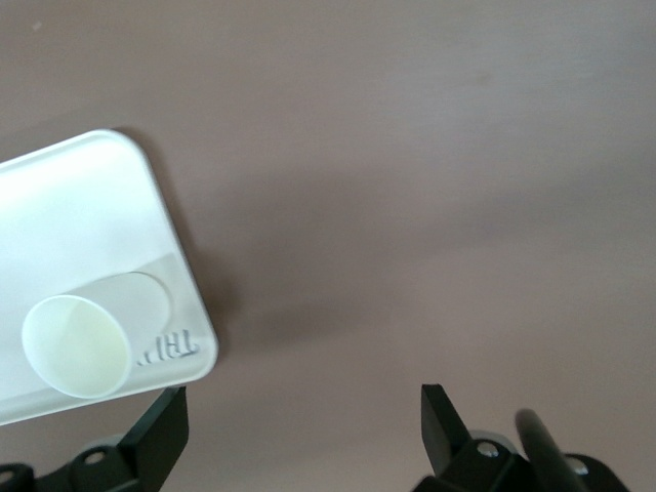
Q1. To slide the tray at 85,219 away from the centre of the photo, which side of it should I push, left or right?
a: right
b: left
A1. a: right

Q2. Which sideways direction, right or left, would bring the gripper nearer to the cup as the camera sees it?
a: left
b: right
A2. a: left

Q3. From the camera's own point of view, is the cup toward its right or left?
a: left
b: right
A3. a: left

